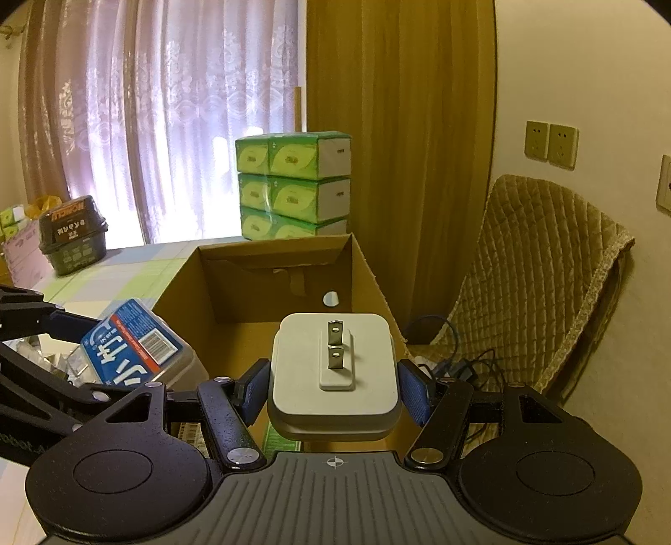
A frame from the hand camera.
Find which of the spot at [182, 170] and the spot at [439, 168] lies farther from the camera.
the spot at [182, 170]
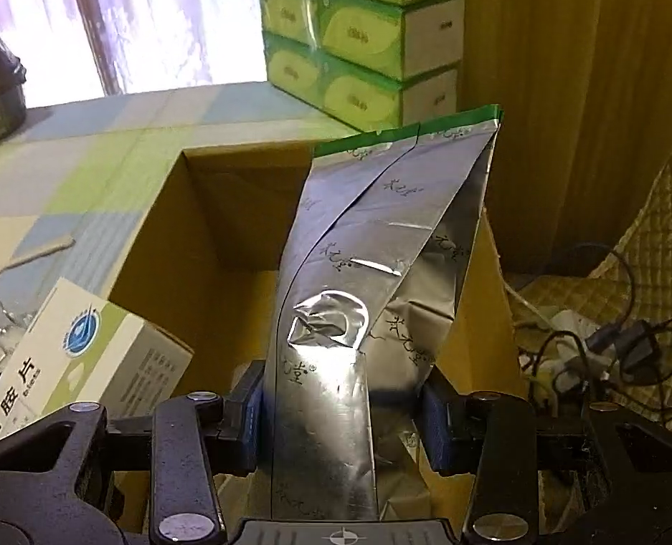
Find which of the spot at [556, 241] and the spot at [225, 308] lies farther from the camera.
the spot at [556, 241]
